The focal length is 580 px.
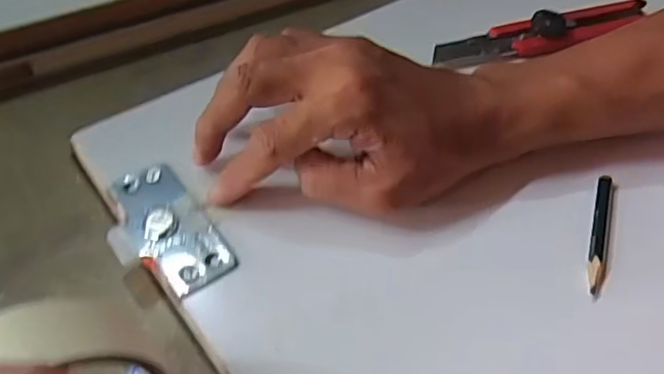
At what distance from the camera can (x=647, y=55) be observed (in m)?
0.304

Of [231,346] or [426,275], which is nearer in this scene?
[231,346]

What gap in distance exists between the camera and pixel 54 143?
34.5 centimetres

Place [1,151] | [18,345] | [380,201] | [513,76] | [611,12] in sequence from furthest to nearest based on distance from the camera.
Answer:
1. [611,12]
2. [1,151]
3. [513,76]
4. [380,201]
5. [18,345]

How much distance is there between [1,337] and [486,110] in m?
0.229

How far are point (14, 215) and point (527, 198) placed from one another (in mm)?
273

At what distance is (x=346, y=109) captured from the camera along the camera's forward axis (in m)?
0.261

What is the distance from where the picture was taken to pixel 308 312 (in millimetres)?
261

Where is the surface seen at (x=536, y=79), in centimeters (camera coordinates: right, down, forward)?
(10.7, -5.6, 30.4)

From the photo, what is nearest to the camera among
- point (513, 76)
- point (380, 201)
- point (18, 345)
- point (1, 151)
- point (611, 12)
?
point (18, 345)

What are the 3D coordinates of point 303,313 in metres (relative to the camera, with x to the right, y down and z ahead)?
(-0.013, 0.057, 0.261)

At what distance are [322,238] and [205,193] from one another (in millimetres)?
65

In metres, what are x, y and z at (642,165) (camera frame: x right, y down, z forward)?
(0.173, -0.012, 0.325)

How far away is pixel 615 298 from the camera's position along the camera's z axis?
0.288 m

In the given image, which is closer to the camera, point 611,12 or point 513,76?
point 513,76

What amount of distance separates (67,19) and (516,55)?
292 mm

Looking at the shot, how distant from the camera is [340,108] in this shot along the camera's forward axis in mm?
260

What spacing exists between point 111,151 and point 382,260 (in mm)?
161

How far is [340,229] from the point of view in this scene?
290 millimetres

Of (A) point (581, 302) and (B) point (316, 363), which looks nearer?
(B) point (316, 363)

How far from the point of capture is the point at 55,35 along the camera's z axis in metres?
0.377

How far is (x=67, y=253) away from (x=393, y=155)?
173 mm

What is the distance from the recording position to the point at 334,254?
28.2 centimetres
